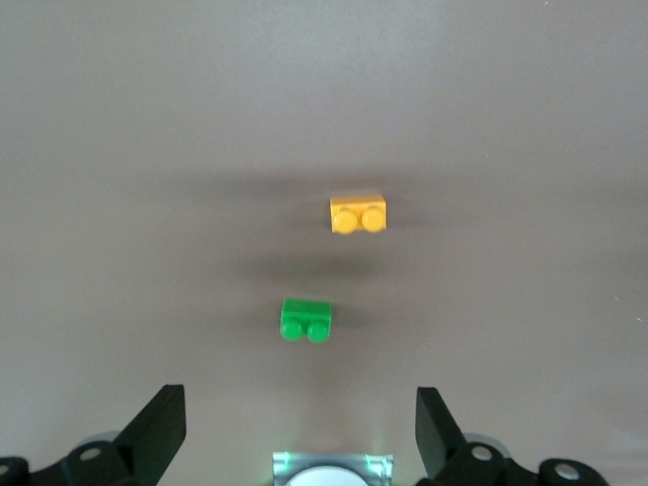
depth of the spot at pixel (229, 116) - 44 cm
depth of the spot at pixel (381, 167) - 46 cm
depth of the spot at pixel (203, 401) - 58 cm
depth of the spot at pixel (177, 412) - 15 cm
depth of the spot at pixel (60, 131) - 44 cm
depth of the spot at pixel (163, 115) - 43 cm
